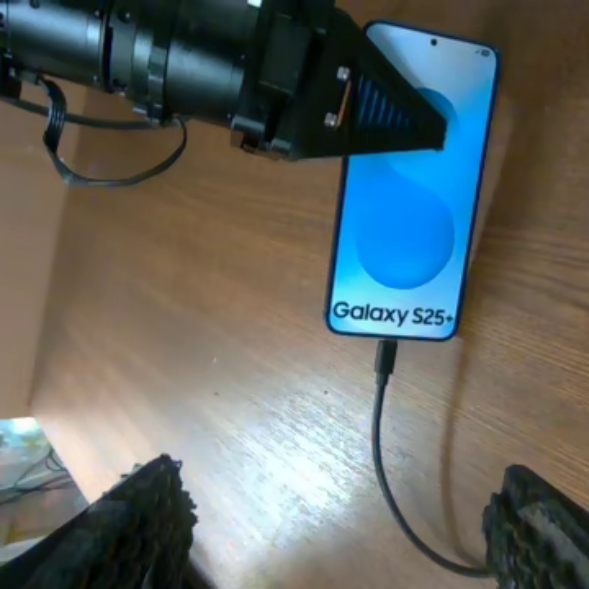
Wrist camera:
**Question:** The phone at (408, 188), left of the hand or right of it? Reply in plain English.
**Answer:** The lateral correction needed for the phone at (408, 188) is to the right.

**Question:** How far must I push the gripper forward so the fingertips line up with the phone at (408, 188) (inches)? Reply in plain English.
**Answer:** Projected onto the approach axis, the distance from the fingertips to the phone at (408, 188) comes to 7.5 in.

